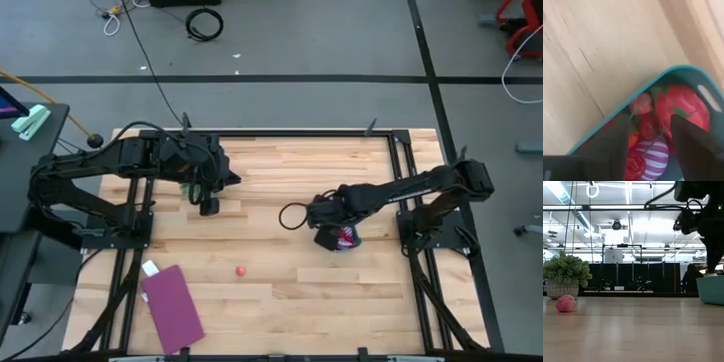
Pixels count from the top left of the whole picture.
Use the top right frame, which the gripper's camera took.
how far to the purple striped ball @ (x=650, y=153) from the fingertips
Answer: Approx. 2.0 in.
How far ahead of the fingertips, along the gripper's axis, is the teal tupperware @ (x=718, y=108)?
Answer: Approx. 1.3 in.
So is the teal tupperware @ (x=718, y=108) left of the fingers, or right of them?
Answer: Right.
